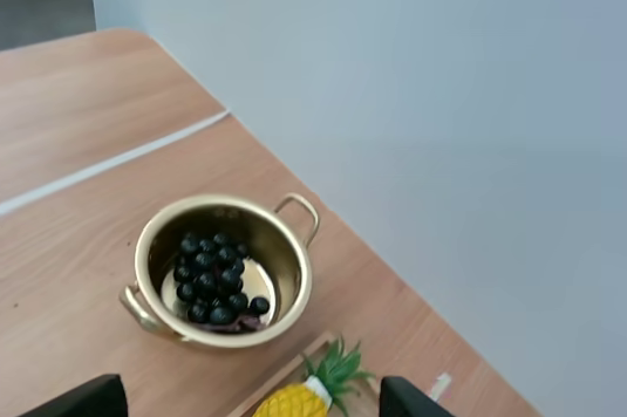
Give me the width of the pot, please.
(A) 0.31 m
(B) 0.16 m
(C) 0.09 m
B
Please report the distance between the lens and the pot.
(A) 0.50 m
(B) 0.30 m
A
